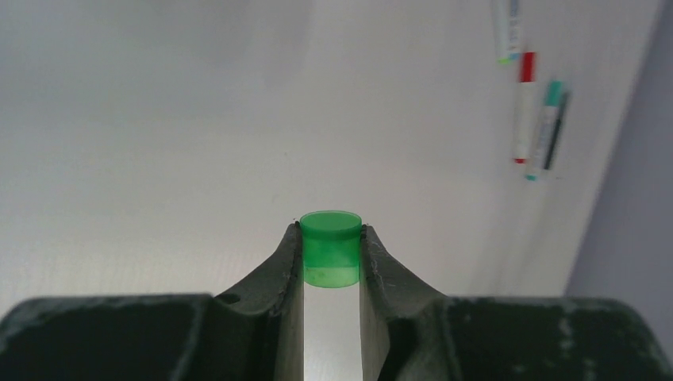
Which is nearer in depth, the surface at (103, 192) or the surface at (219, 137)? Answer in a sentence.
The surface at (103, 192) and the surface at (219, 137) differ in depth, and the closer of them is the surface at (103, 192).
